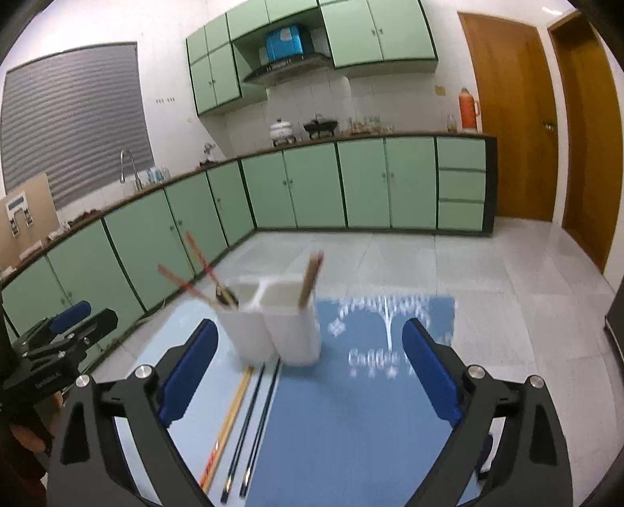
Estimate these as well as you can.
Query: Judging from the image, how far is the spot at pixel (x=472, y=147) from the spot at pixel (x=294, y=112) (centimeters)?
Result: My estimate is 169.6 cm.
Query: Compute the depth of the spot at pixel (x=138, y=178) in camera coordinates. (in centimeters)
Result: The spot at pixel (x=138, y=178) sits about 154.2 cm away.
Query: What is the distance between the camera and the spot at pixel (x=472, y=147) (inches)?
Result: It's about 50.4 in away.
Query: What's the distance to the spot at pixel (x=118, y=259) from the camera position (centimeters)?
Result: The camera is 114.1 cm from the spot at pixel (x=118, y=259).
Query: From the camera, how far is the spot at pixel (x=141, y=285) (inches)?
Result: 51.0 in or so.
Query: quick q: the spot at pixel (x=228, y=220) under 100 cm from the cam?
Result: No
